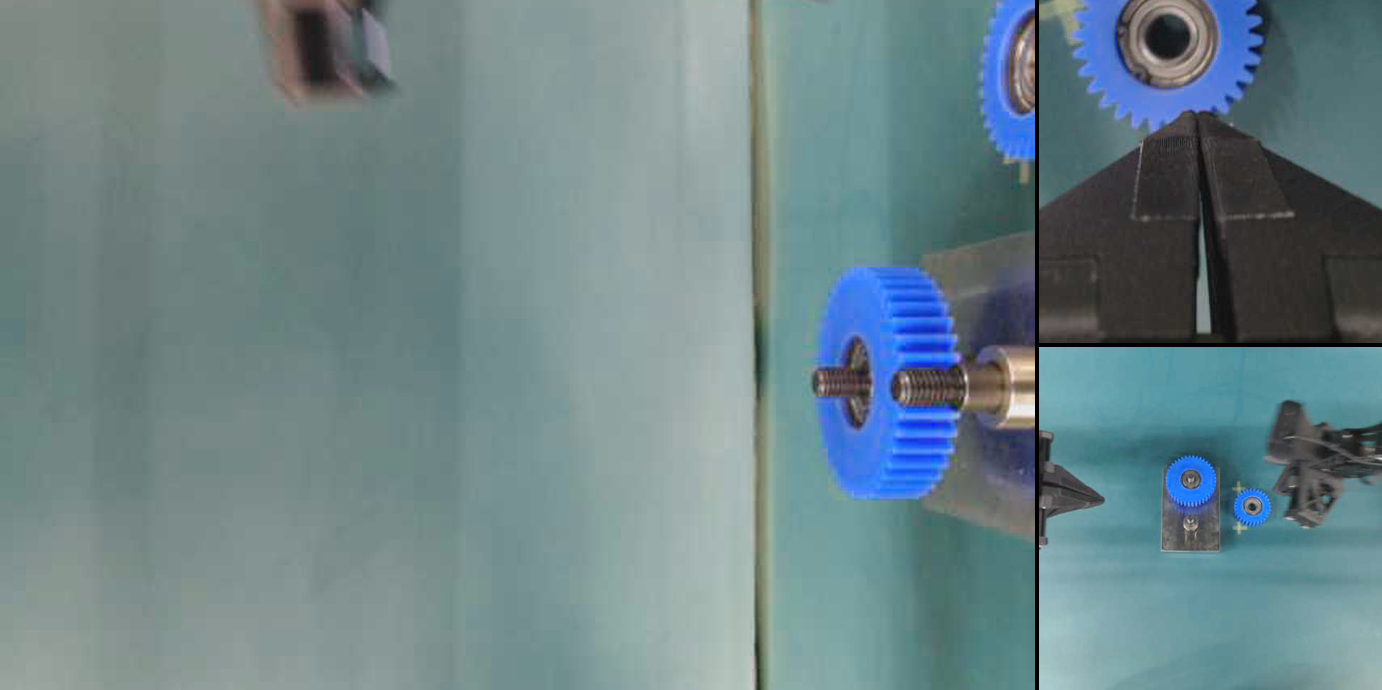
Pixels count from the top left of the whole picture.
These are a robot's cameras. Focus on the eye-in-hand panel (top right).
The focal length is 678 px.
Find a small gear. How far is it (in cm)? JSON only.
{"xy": [1168, 34], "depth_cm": 22.9}
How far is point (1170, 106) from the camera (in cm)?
22.0
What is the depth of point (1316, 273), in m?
0.085
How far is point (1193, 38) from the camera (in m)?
0.222
